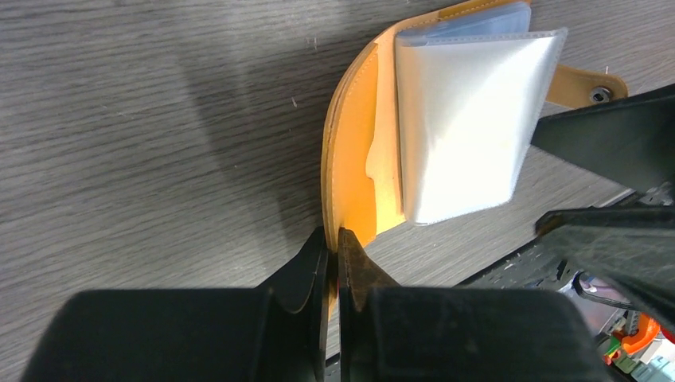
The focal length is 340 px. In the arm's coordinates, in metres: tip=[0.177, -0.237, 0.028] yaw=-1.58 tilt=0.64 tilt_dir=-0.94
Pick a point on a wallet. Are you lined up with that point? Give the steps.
Wallet: at (361, 192)
Spot straight below the gripper: (312, 215)
Error right in the picture ~ 0.017 m
Error up in the picture ~ 0.015 m
Picture right, in the arm's axes = (cos(yaw), sin(yaw)) = (cos(-1.58), sin(-1.58)) = (-0.009, -1.000)
Picture up, in the arm's axes = (-sin(yaw), cos(yaw)) = (1.000, -0.009)
Move = error right * picture right + error up * picture up = 0.017 * (-0.009, -1.000) + 0.015 * (1.000, -0.009) = (0.015, -0.017) m
New position = tip + move = (0.177, -0.237) + (0.015, -0.017) = (0.192, -0.254) m
Length of the move = sqrt(0.015**2 + (-0.017)**2) = 0.023 m
Lined up (within 0.02 m)? 0.023 >= 0.02, so no
